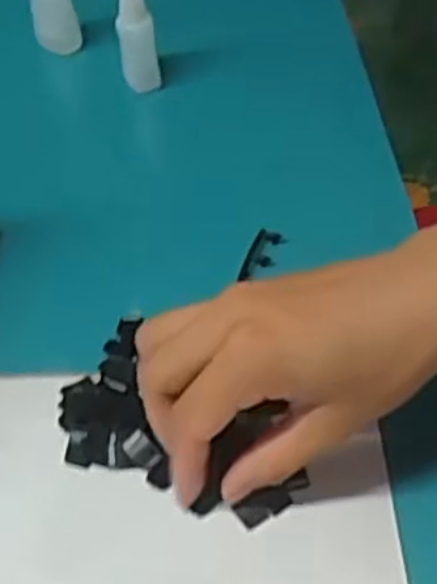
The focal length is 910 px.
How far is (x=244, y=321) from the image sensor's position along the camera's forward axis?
0.328 m

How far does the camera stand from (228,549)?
365 millimetres

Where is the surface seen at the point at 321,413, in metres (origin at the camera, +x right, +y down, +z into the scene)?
(0.037, 0.044, 0.339)

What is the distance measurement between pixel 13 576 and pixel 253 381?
0.133m

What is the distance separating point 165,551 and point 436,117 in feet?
5.670

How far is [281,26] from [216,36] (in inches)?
1.95

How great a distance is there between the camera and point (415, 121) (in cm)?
195.4

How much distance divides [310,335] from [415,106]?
5.696ft

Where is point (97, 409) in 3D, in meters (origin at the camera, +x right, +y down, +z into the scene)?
(-0.055, 0.053, 0.412)

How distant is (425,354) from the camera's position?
1.107ft

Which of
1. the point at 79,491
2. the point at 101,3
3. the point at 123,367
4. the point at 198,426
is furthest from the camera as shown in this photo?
the point at 101,3

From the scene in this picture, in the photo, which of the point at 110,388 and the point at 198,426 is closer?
the point at 198,426

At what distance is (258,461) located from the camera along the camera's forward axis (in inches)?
13.86

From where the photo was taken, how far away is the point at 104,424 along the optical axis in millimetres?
404

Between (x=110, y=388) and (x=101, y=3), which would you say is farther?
(x=101, y=3)

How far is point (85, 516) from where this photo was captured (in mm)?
382

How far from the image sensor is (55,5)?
0.608m

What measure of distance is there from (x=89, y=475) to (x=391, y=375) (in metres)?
0.139

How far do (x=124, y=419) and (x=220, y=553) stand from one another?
0.074 m

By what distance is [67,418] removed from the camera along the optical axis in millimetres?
409

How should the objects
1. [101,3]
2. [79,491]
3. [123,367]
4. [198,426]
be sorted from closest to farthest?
1. [198,426]
2. [79,491]
3. [123,367]
4. [101,3]

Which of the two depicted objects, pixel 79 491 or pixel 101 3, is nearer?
pixel 79 491

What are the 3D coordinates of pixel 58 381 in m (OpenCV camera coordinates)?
(-0.075, 0.042, 0.423)
